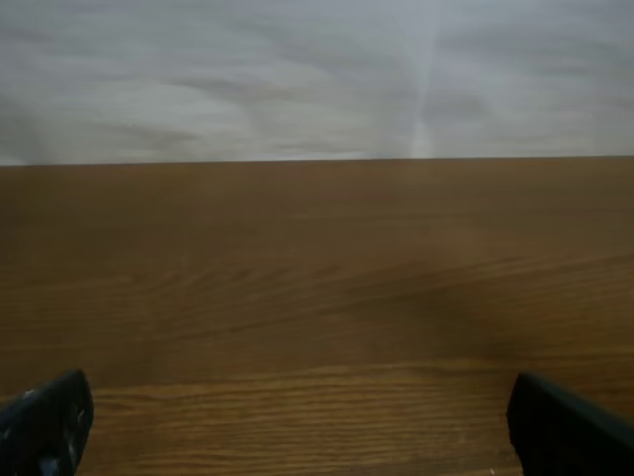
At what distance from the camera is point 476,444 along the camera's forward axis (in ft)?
0.869

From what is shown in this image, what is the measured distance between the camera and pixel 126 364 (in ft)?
0.983

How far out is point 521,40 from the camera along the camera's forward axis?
0.592 meters

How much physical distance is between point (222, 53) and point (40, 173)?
28.9 cm

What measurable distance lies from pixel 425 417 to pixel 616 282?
0.861 feet

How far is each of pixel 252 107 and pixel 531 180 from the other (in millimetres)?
400

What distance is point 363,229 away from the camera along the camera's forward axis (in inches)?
18.67

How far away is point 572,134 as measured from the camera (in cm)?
68.1

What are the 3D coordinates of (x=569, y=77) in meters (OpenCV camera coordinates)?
(0.365, -0.232, 0.631)

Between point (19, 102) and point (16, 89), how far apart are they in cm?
1.7

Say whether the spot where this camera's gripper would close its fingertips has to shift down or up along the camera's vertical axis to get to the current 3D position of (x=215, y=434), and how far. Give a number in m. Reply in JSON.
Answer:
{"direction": "down", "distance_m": 0.085}

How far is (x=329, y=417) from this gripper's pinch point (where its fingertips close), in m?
0.196

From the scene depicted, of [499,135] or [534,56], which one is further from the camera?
[499,135]

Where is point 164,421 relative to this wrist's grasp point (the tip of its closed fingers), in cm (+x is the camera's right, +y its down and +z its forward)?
(-9.2, 8.0, 16.8)

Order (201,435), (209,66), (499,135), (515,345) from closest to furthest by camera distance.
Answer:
(201,435)
(515,345)
(209,66)
(499,135)

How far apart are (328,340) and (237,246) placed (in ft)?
0.501

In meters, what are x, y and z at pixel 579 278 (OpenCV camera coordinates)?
(0.250, 0.039, 0.418)

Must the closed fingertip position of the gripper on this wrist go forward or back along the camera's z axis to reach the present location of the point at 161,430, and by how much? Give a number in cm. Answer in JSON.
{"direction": "forward", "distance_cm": 16.3}

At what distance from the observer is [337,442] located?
0.261 meters

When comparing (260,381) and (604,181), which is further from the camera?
(604,181)

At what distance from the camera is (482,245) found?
45.8 centimetres

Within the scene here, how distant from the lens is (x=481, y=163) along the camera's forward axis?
2.144ft

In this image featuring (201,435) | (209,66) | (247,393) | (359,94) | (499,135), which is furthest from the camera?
(499,135)

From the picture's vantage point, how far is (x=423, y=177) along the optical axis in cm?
59.9

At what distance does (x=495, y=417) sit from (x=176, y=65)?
51.5 centimetres

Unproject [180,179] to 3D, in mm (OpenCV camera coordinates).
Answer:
(-180, -77, 556)
